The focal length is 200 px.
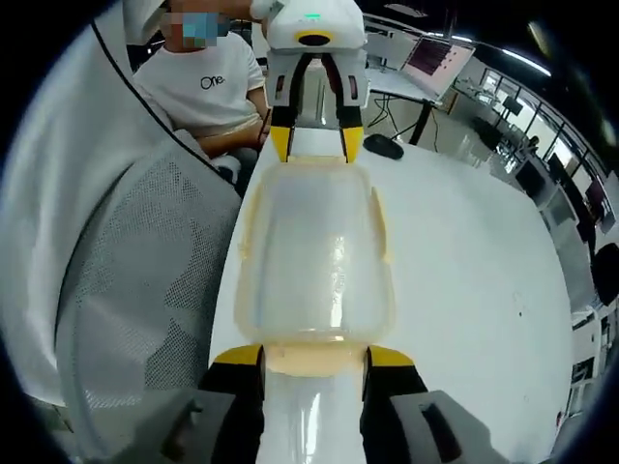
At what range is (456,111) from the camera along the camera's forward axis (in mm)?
2764

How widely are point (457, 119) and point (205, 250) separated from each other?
506.5 cm

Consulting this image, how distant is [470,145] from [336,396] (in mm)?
3885

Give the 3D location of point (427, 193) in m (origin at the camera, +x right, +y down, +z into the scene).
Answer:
(0.254, -0.113, 0.379)

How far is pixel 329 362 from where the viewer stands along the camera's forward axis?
10.9 centimetres

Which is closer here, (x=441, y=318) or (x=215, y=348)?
(x=215, y=348)

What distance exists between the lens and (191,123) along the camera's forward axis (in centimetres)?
45.5

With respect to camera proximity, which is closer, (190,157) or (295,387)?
(295,387)

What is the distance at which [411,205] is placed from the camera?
13.99 inches

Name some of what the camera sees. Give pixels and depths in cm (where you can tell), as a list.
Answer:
- container [314,256]
- white T-shirt [208,82]
- latch [314,360]: 11.0 cm

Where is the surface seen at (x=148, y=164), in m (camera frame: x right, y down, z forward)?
(-0.211, -0.105, 0.187)

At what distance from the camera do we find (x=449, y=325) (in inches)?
9.52

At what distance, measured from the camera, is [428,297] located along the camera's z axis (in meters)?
0.264

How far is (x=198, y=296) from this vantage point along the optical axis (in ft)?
0.808

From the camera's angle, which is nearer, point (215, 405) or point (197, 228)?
point (215, 405)

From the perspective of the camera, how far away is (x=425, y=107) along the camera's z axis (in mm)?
541

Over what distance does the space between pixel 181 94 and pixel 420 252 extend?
66.9cm

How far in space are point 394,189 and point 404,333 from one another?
271 mm
